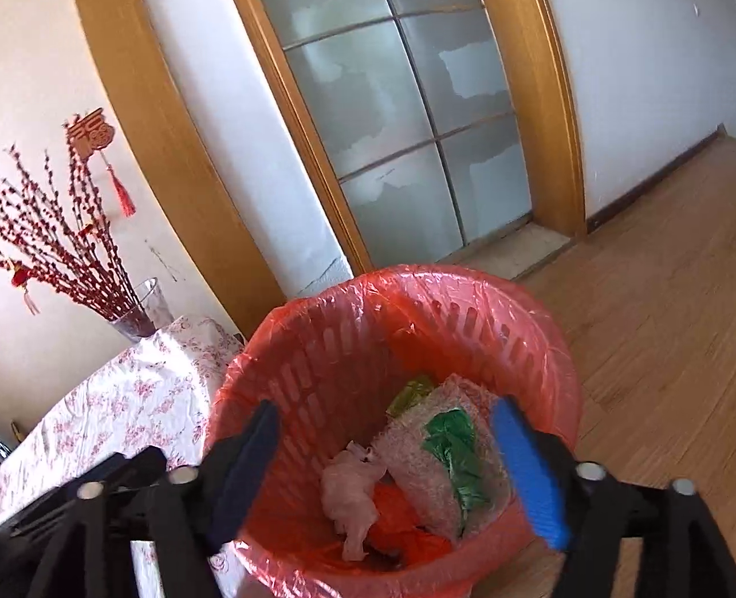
From the camera's viewpoint, is the pale bubble-wrap sheet closer in than point (605, 302)? If it isn't there, say "n/a".
yep

From where this photo was taken, how far away is point (484, 124) (centimetres)? Round it. Don't use digits.
one hundred twenty-eight centimetres

What is the depth value of the red plastic bag seen at (503, 328) (centimetres)? Round it. Don't use digits. If it isn't there, say "n/a".
twenty-eight centimetres

Can you see a green plastic bag?
yep

Is the whitish crumpled plastic bag seen at (351, 491) farther from the camera than point (500, 117), or is it the other way around? If it isn't there, say "n/a".
point (500, 117)

